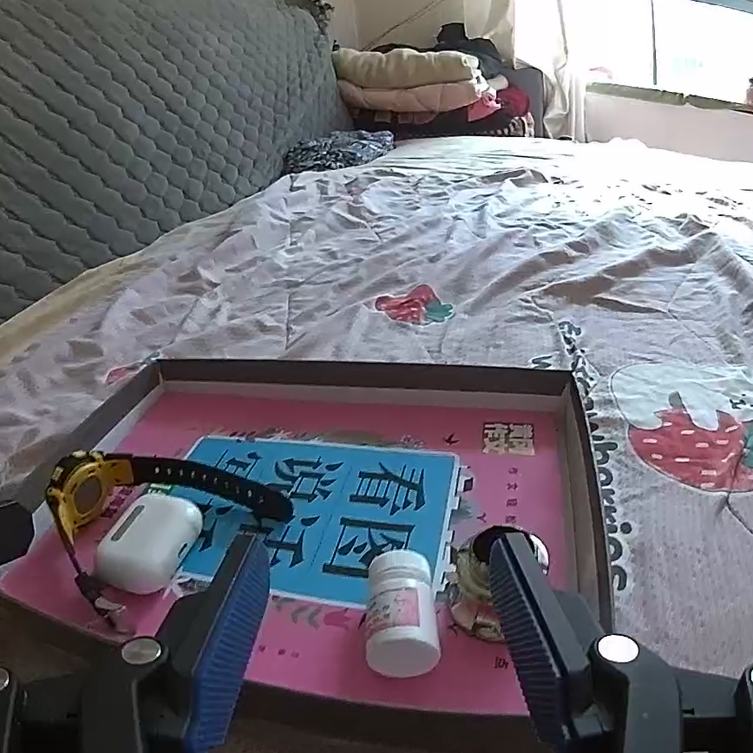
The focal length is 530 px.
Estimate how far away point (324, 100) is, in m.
1.463
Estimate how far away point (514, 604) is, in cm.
9.8
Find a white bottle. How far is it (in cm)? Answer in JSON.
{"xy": [400, 618], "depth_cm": 17.9}
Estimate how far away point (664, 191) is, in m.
0.804
